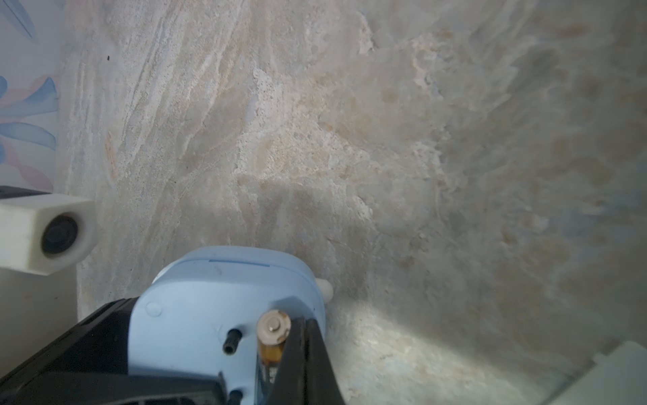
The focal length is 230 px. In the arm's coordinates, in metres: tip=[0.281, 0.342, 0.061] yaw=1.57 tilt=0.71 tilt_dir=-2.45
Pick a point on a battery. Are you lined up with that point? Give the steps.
Battery: pixel (273, 326)
Going straight down, the gripper lands at: (347, 298)
Error right in the image ≈ -0.008 m
Error up in the image ≈ 0.006 m, ignoring height (the point only appears below the landing spot because of the viewpoint)
Image right, in the arm's axes = (cos(yaw), sin(yaw)) = (cos(1.57), sin(1.57)) = (0.001, 1.000)
Image up, in the arm's axes = (-sin(yaw), cos(yaw)) = (-1.000, 0.001)
Move = error right · image right + error up · image up = -0.008 · (0.001, 1.000) + 0.006 · (-1.000, 0.001) = (-0.006, -0.008) m
Target = tip + move = (0.281, 0.342) + (-0.006, -0.008) = (0.275, 0.334) m
Distance to move = √((-0.006)² + (-0.008)²) = 0.010 m
Lined up (within 0.02 m)? 0.010 < 0.02, so yes
